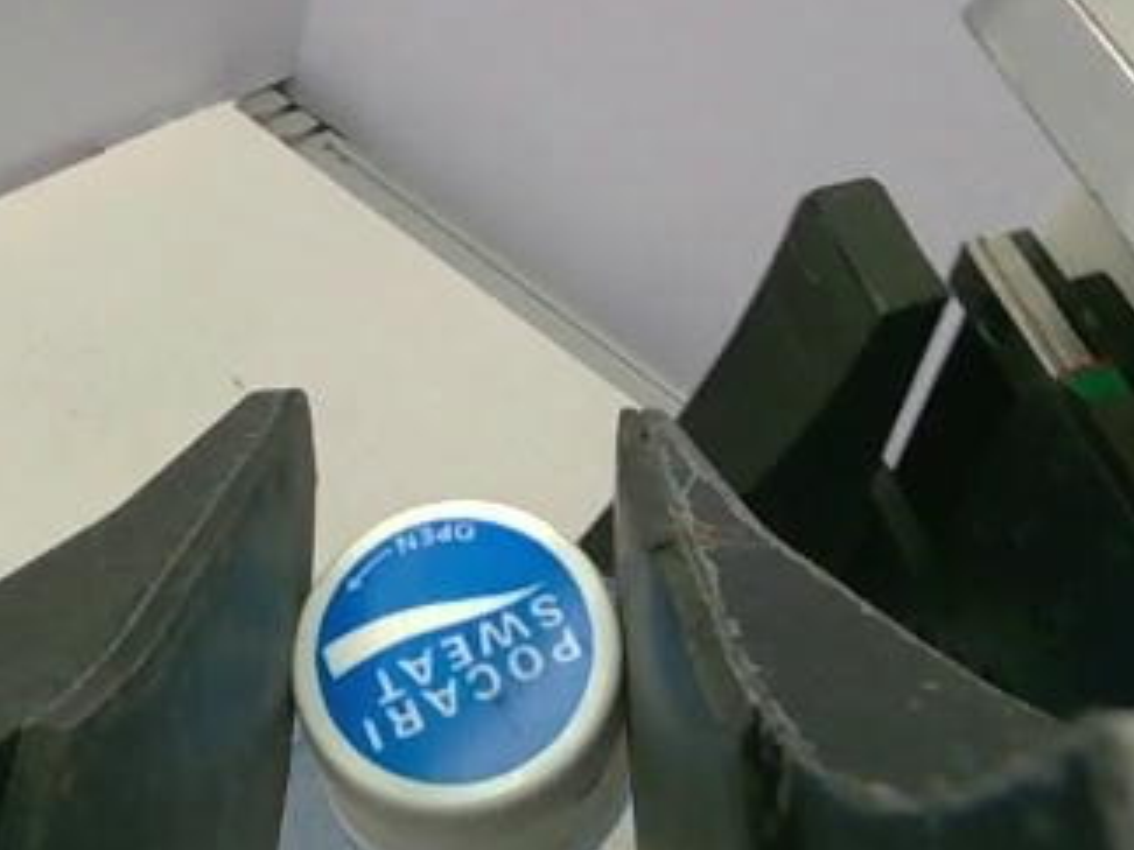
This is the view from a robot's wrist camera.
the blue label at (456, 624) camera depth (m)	0.127
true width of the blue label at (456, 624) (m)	0.023
